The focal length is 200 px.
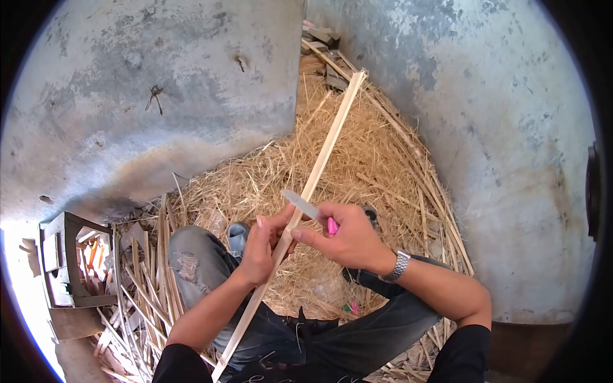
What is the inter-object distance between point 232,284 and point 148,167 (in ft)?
2.128

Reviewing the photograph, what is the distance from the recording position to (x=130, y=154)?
1.613 ft

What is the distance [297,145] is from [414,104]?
0.709 metres

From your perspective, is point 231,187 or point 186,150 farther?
point 231,187

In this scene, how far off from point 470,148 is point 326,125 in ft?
2.336

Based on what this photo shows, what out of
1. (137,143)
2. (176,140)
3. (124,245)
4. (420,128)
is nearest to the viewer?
(137,143)

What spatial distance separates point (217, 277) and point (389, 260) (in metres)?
0.313

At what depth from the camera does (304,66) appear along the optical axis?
44.57 inches

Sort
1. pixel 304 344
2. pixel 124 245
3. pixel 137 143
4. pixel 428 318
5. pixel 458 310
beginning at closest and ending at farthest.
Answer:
1. pixel 458 310
2. pixel 428 318
3. pixel 304 344
4. pixel 137 143
5. pixel 124 245

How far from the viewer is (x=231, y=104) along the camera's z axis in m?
0.568

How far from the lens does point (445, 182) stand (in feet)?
2.848

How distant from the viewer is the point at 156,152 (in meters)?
0.572

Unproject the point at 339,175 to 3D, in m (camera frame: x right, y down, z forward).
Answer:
(0.171, -0.072, 0.853)

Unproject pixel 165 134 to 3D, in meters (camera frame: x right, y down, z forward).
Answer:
(-0.448, -0.191, 0.525)

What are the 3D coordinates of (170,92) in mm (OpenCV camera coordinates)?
(-353, -271, 404)

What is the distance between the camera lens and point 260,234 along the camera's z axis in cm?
25.3

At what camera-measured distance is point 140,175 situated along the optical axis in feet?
2.022

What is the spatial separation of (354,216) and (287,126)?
0.646m

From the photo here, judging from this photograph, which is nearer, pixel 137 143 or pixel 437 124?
pixel 137 143

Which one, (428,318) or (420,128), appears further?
(420,128)

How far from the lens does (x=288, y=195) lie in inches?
10.27

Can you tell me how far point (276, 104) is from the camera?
2.187 feet

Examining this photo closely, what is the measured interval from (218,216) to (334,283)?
563 mm
